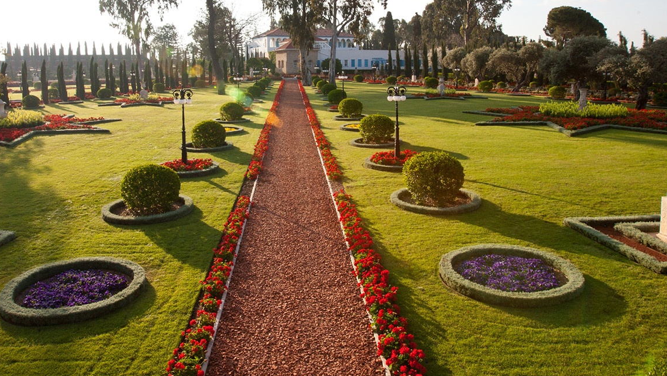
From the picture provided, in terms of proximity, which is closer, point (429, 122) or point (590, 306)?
point (590, 306)

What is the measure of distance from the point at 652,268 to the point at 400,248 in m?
3.82

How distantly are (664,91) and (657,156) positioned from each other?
24363mm

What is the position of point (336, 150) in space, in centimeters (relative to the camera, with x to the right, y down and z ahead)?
(6, -139, 1825)

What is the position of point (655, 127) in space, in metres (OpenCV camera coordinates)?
(13.35, -2.60, 22.17)

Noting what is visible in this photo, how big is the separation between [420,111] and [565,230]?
2288cm

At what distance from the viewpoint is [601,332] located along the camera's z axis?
21.3 ft

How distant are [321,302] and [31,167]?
12774mm

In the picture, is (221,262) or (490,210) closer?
(221,262)

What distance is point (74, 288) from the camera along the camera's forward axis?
7168 millimetres

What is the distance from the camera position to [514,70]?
155 ft

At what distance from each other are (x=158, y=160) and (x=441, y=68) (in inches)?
2272

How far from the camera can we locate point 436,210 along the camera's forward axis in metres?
11.0

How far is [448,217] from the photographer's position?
10892 millimetres

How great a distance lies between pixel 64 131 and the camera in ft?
75.6

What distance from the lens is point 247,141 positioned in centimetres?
2068

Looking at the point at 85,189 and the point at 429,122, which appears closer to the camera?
the point at 85,189

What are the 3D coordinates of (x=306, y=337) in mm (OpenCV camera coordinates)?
(-354, 1826, 6284)

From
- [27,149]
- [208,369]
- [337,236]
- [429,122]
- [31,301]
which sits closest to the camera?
[208,369]

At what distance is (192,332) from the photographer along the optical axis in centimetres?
607

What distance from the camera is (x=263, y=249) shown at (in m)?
9.02

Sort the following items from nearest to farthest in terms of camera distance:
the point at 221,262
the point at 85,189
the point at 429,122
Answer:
the point at 221,262 → the point at 85,189 → the point at 429,122

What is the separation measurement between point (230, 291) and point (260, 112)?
1036 inches
